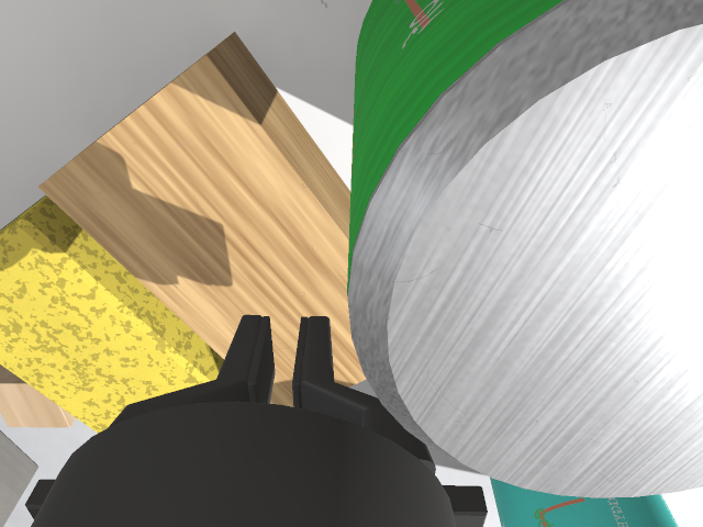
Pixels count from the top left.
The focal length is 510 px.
In camera coordinates, the can near (534, 236) has a depth of 4.5cm.
Between the sponge near (88, 322) and the block near (222, 210), the one that comes first in depth is the block.
The spot at (346, 347) sits 17.0cm from the camera.
The photo places the spot at (143, 376) at a depth of 17.8cm.
Of the spot at (285, 370) and the spot at (156, 213), the camera is closer to the spot at (156, 213).
From the look of it, the spot at (218, 113) is 12.7cm from the camera.
